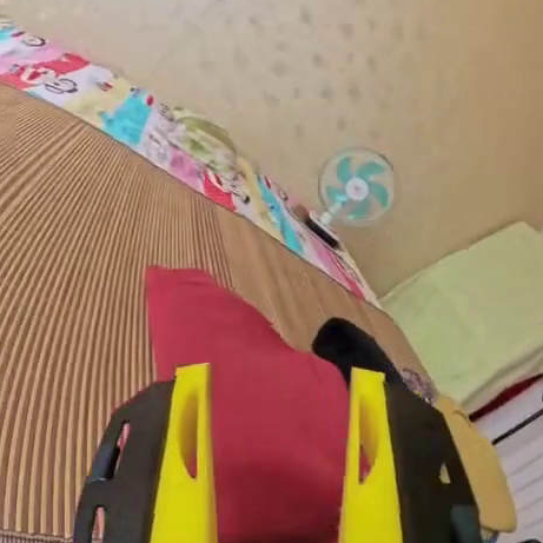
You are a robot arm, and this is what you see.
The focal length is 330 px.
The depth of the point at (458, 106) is 1.72m.
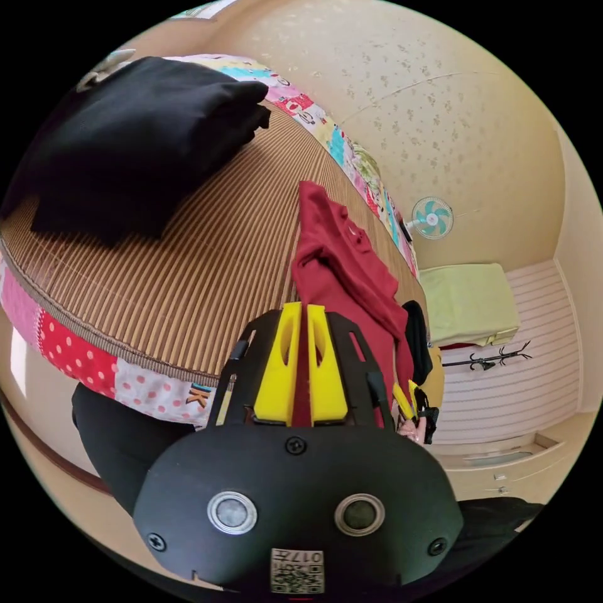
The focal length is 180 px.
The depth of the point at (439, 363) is 0.78m.
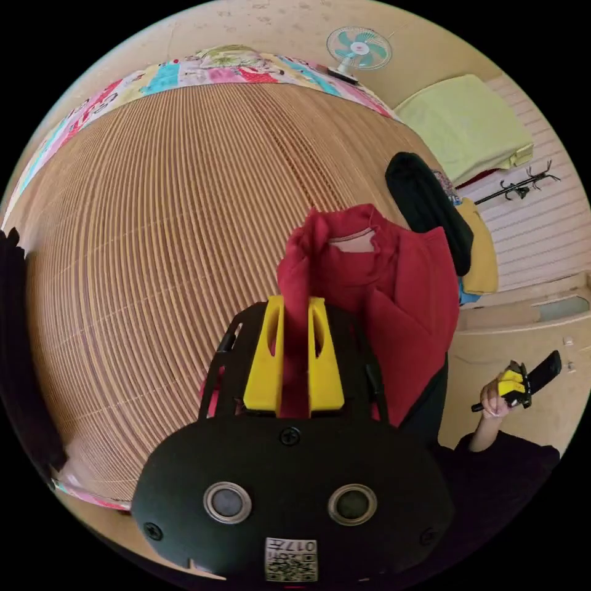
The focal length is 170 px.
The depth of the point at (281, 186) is 0.24m.
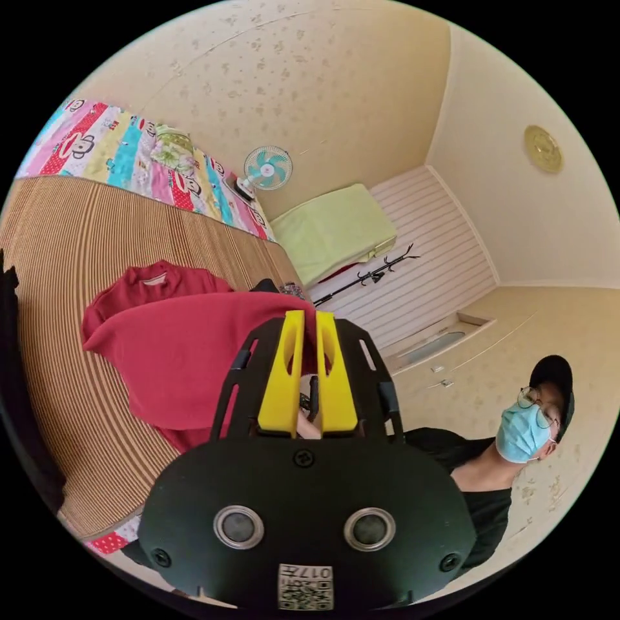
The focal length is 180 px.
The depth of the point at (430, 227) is 2.14m.
